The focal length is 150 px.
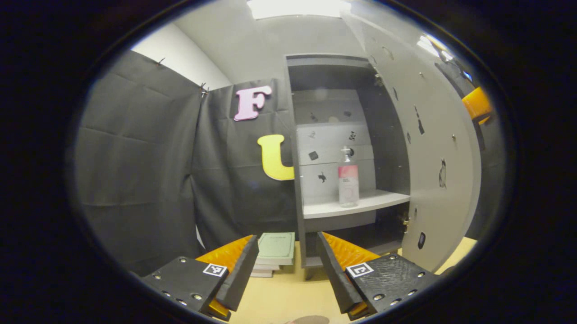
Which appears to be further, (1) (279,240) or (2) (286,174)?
(2) (286,174)

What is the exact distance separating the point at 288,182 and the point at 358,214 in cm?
47.2

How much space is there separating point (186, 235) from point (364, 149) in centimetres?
127.5

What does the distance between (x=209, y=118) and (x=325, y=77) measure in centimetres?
93.6

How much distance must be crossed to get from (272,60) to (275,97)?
1621 mm

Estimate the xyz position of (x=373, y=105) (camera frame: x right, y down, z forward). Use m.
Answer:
(0.409, -0.320, 0.545)

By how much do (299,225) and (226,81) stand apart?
9.515 feet

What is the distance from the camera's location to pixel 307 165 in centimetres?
69.1

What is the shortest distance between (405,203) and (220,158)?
3.599 feet

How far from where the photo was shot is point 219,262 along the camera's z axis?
78 millimetres

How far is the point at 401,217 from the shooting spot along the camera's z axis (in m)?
0.38

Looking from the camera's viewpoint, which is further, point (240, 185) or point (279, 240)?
point (240, 185)

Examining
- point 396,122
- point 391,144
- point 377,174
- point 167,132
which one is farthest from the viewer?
point 167,132

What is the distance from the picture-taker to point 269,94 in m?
1.02

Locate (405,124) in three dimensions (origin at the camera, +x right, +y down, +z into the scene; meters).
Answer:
(0.381, -0.144, 0.335)

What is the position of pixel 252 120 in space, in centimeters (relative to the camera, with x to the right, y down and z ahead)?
(-26.0, -36.4, 99.1)

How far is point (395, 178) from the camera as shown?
459 millimetres

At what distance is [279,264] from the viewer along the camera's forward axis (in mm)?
449

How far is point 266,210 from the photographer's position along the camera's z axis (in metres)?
0.89

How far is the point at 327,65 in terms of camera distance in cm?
44.3

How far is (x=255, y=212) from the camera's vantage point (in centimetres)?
89.4

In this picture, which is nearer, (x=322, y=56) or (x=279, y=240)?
(x=322, y=56)

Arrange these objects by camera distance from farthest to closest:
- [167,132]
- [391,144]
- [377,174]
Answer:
[167,132], [377,174], [391,144]
